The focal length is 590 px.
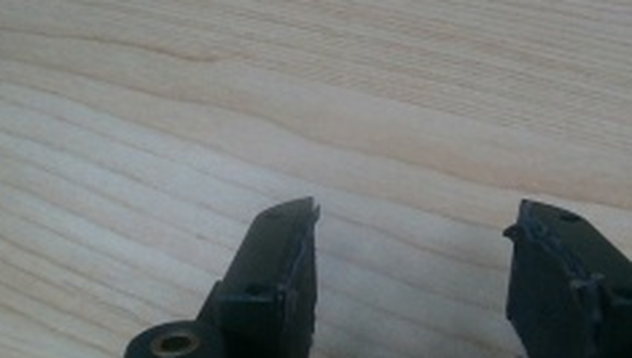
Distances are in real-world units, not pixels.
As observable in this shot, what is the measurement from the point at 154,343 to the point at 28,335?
0.232 ft

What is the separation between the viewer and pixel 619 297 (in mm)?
67

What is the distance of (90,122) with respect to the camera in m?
0.161

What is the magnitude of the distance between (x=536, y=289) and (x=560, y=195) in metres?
0.055

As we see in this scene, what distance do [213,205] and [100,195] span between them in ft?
0.094

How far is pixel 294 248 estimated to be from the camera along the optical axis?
85 mm

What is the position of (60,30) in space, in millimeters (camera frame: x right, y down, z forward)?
(-76, -44, 185)

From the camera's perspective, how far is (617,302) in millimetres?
66

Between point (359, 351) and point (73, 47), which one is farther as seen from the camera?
point (73, 47)

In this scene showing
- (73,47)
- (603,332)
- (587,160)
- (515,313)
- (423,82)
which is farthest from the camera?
(73,47)

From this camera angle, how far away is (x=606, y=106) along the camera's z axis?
147mm

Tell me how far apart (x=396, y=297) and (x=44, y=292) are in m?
0.077

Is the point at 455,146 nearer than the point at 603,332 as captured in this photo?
No

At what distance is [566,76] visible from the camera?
154 millimetres

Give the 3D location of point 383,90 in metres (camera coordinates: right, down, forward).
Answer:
(0.018, -0.023, 0.157)

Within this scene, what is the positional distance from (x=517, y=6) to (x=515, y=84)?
0.032 meters

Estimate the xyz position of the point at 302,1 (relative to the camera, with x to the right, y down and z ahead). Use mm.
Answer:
(-4, -54, 182)

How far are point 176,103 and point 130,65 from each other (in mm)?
22

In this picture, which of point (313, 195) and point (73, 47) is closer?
point (313, 195)

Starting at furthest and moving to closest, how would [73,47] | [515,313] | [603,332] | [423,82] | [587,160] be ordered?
[73,47] → [423,82] → [587,160] → [515,313] → [603,332]

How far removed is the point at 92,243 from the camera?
138 millimetres

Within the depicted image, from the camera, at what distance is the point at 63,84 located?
170 millimetres

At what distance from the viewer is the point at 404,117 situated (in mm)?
151
